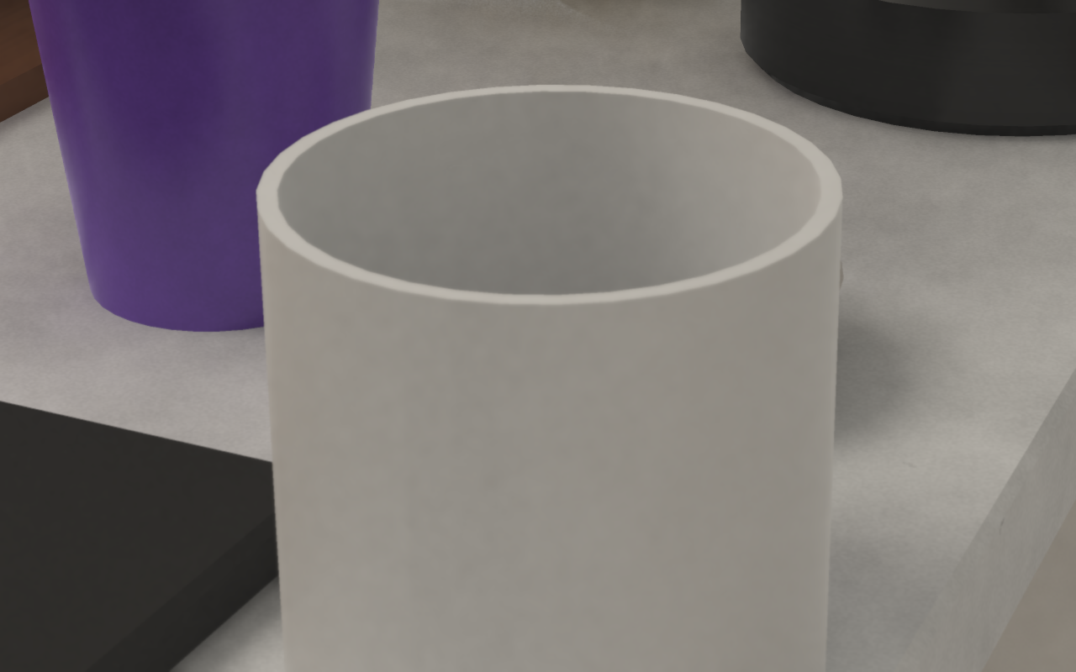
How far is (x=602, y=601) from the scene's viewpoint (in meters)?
0.387

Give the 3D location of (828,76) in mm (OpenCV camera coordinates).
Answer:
(68, -61, 654)

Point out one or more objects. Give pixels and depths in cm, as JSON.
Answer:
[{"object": "mug", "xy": [552, 410], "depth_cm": 37.4}]

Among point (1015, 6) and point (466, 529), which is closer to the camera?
point (466, 529)

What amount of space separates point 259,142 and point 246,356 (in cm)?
4.2

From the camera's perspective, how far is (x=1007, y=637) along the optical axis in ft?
3.871

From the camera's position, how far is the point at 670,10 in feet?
2.394

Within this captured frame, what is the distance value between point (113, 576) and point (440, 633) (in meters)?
0.072

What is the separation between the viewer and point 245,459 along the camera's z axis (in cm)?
47.6

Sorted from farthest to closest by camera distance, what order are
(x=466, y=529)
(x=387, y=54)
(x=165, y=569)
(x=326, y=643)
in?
(x=387, y=54), (x=165, y=569), (x=326, y=643), (x=466, y=529)

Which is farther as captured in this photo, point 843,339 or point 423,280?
point 843,339

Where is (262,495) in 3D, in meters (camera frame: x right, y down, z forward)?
(-0.046, 0.026, 0.464)

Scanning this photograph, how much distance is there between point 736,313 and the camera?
377 millimetres

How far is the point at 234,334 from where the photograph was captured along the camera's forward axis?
0.550 m

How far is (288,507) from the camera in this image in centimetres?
40.9

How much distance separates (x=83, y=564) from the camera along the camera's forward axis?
1.456 feet

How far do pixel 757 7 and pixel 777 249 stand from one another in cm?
29.9

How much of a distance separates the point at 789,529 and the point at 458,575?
5.0 centimetres
